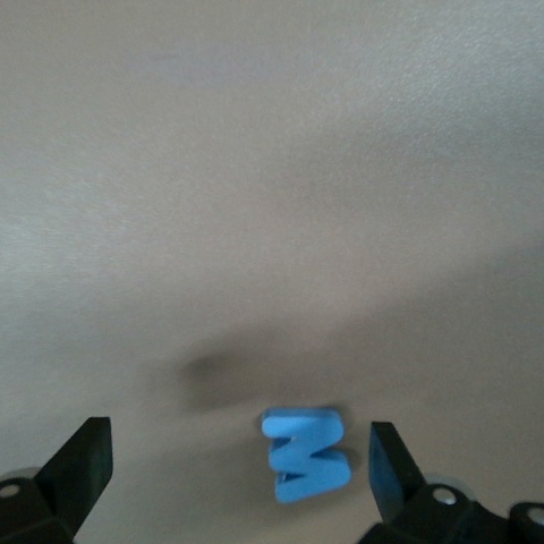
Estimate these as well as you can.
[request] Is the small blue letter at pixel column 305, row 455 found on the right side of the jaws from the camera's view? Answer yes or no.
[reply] yes
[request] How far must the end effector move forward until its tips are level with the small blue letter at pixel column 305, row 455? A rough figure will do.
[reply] 1cm in the pointing direction.
